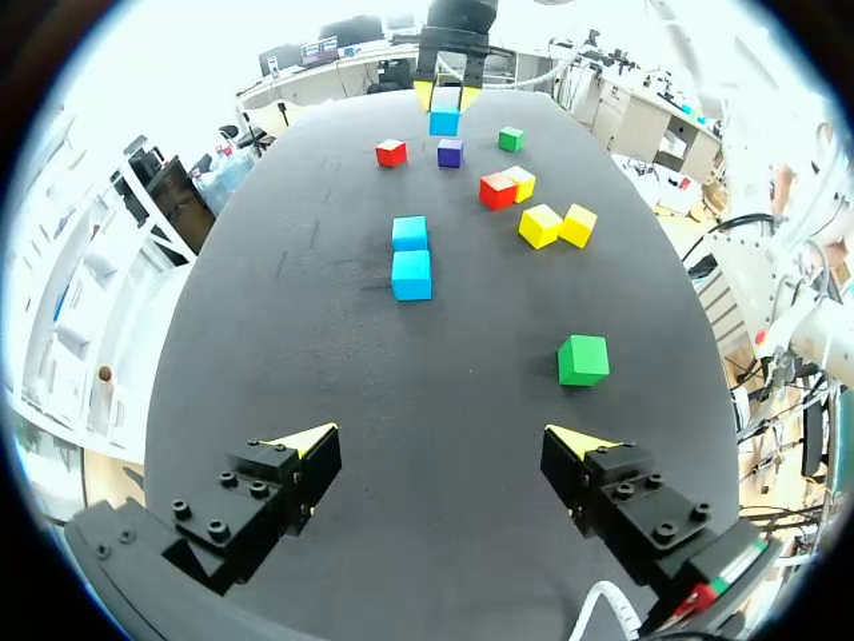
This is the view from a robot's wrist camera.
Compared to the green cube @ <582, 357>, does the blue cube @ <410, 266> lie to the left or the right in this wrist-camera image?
left
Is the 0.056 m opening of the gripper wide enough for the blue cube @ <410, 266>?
yep
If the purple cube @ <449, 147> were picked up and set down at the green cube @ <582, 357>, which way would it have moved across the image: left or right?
right
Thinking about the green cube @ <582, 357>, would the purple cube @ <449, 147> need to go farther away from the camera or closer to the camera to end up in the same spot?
closer
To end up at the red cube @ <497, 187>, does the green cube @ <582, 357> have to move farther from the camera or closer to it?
farther
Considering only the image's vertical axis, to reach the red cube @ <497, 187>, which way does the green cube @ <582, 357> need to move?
up
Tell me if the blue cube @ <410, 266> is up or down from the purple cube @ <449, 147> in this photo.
down
